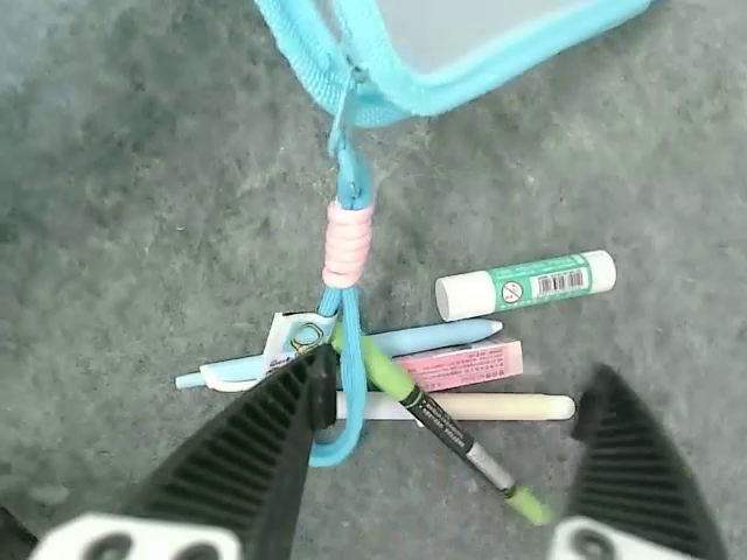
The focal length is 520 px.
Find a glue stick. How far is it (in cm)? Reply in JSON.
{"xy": [525, 284], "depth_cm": 23.6}
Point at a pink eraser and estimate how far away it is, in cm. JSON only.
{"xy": [461, 365], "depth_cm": 23.4}
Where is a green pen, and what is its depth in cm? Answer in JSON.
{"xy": [438, 426], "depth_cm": 23.5}
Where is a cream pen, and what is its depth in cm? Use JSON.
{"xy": [490, 406], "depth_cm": 24.1}
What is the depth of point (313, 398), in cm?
11.8
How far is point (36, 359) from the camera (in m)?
0.218
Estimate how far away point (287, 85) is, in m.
0.227
